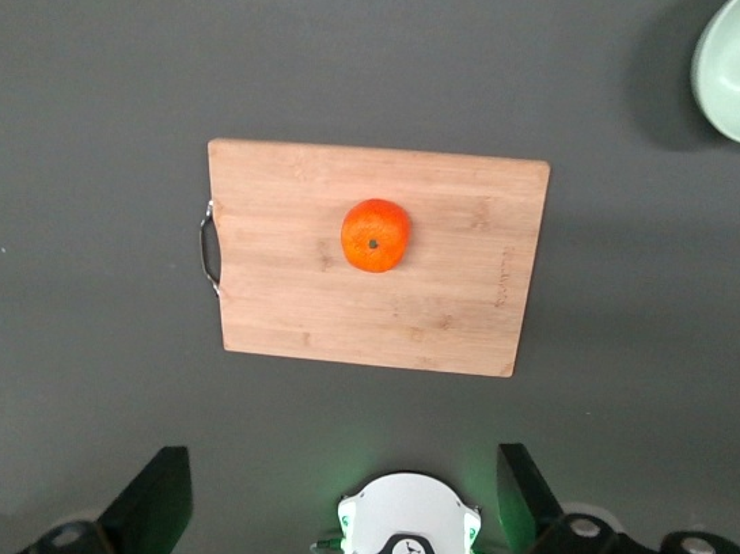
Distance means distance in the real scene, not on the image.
The straight-line distance between the spot at [387, 553] and the spot at [245, 181] is 17.1 inches.
The straight-line distance between the spot at [105, 538] and the spot at [528, 266] is 18.9 inches.
The straight-line distance between the spot at [518, 93] and the spot at [86, 140] is 17.0 inches.
